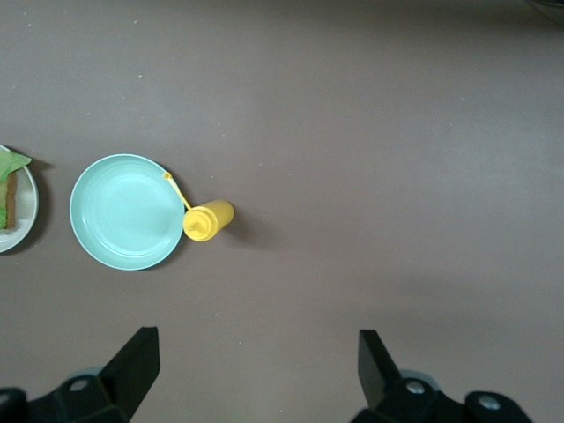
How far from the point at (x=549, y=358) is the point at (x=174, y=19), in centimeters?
88.7 centimeters
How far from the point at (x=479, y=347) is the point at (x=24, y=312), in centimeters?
83.6 centimeters
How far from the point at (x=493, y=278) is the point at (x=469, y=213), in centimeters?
12.6 centimeters
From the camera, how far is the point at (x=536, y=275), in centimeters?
59.7 centimeters
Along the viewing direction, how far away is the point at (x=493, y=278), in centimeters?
59.9 centimeters
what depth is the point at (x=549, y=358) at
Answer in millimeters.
612 millimeters
